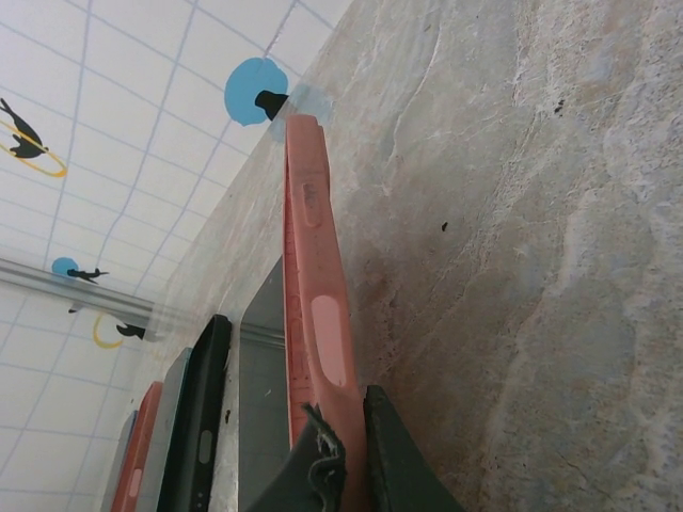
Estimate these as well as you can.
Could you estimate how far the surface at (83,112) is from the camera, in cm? 47.4 centimetres
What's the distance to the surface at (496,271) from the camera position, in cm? 11.5 centimetres
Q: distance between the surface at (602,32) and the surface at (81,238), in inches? 29.5 inches
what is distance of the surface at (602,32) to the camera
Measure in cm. 11.3 centimetres
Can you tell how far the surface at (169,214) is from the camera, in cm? 61.7 centimetres
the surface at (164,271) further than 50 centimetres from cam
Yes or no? Yes
